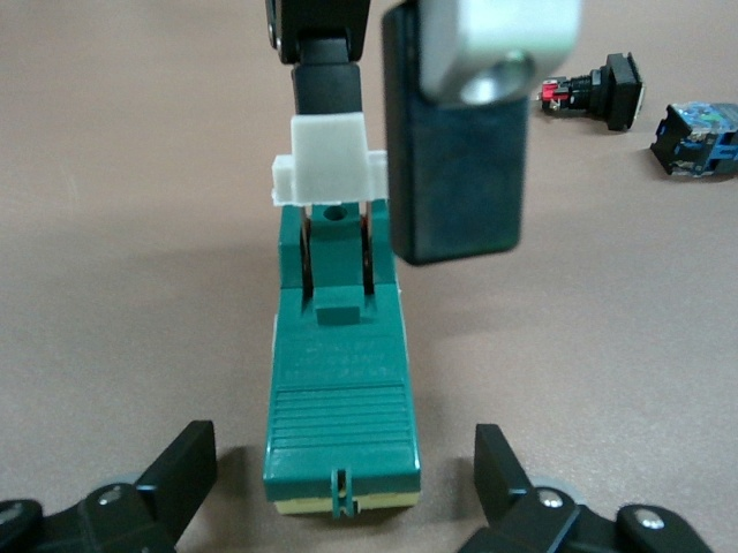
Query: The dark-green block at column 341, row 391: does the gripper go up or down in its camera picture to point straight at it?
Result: In my own camera frame, to point at the dark-green block at column 341, row 391 I have to go up.
